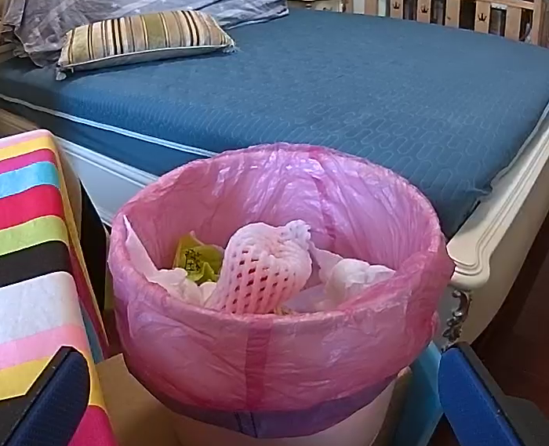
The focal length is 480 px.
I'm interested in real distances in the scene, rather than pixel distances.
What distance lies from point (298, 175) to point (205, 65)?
1.00 m

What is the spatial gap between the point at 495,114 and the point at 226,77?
25.89 inches

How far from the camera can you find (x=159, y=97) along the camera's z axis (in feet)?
3.60

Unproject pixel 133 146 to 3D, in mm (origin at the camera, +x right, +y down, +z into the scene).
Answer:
(-337, -183, 1123)

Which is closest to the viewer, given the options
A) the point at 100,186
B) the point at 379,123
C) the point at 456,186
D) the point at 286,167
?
the point at 286,167

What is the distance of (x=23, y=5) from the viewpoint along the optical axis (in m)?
1.48

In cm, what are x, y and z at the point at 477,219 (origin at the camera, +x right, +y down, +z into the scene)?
(33.7, -0.6, 75.9)

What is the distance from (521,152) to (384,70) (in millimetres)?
448

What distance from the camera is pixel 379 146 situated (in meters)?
0.79

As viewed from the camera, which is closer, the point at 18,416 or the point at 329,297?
the point at 18,416

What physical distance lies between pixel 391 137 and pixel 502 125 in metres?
0.30

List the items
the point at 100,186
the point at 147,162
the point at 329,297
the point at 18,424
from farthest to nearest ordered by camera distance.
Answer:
the point at 100,186 → the point at 147,162 → the point at 329,297 → the point at 18,424

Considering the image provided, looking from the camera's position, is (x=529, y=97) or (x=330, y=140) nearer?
(x=330, y=140)

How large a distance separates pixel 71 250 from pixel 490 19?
2907 millimetres

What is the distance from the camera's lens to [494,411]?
8.7cm

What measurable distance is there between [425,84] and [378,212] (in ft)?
2.84

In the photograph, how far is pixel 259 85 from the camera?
112.0 centimetres

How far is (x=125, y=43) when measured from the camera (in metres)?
1.32

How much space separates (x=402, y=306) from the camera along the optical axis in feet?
0.85

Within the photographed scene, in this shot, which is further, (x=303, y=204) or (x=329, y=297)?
(x=303, y=204)

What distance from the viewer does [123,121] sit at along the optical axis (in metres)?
1.12

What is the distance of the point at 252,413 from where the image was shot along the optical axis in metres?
0.27

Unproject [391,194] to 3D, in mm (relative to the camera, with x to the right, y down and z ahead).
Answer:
(92, -22, 374)
